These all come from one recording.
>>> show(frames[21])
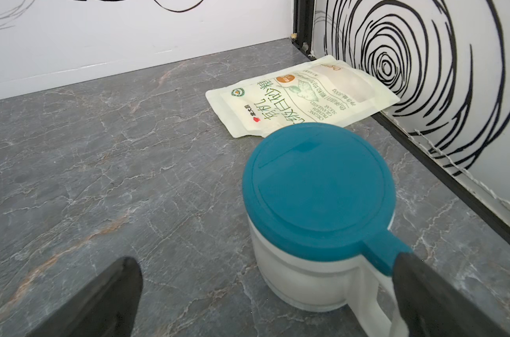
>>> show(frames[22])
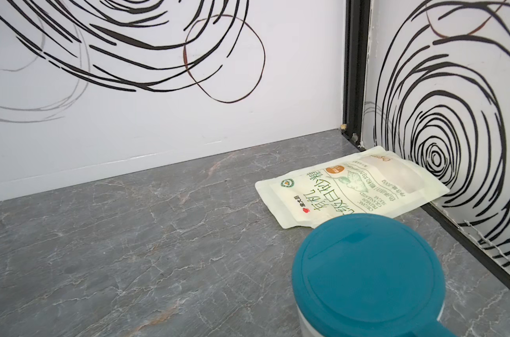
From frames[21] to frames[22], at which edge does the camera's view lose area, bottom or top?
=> Bottom.
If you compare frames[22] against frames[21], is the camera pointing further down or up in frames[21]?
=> Down.
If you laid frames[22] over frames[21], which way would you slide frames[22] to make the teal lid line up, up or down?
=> Up.
